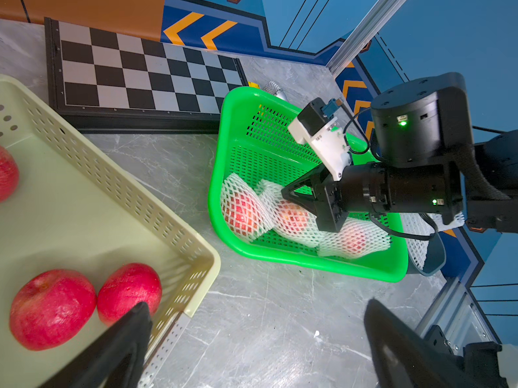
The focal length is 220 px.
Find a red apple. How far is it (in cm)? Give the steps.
Position in the image: (53, 306)
Opposite edges: (29, 281), (73, 336)
Size in the image = sqrt((73 - 29)**2 + (336 - 281)**2) = 70 px
Physical size ~ 6.1 cm
Depth = focal length * physical size / size in the image = 220 * 6.1 / 70 = 19.2 cm
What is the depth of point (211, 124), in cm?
39.3
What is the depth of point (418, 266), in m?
0.462
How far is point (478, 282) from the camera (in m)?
0.601
